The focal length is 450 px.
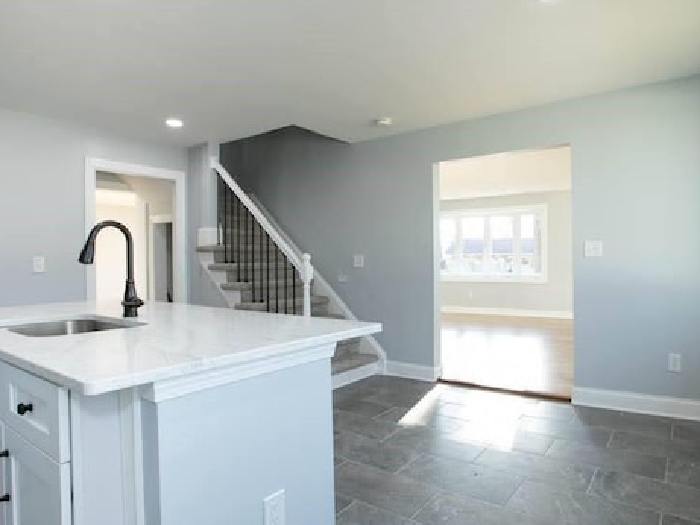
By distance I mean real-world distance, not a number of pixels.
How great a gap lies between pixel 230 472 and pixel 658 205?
3076 mm

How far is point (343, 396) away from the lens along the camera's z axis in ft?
12.4

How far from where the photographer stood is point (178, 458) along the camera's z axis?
122cm

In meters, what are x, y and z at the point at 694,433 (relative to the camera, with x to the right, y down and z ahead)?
(2.16, 1.07, 2.64)

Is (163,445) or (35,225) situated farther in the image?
(35,225)

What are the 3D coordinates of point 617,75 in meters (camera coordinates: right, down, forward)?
(1.74, -1.22, 2.76)

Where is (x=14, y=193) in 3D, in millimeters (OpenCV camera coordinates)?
(-2633, -553, 3922)

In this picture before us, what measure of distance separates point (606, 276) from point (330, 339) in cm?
256

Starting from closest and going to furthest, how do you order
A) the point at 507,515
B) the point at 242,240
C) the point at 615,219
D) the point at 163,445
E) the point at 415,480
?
the point at 163,445 < the point at 507,515 < the point at 415,480 < the point at 615,219 < the point at 242,240

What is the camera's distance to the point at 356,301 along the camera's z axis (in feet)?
15.6

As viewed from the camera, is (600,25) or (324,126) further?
(324,126)

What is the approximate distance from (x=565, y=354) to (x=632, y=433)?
7.65ft

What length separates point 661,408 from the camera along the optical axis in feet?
9.70

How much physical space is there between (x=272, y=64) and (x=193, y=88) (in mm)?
742

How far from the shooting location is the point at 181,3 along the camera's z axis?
2129 millimetres

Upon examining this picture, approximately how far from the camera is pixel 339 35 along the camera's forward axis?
7.75 ft

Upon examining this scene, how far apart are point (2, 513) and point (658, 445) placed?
10.00 feet

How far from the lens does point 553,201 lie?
8.10 meters

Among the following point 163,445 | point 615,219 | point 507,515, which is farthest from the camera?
point 615,219

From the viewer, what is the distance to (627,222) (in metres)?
3.04

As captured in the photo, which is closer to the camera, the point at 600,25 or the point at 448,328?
the point at 600,25

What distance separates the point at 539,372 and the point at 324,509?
10.7 feet

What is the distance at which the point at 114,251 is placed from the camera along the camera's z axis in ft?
27.8
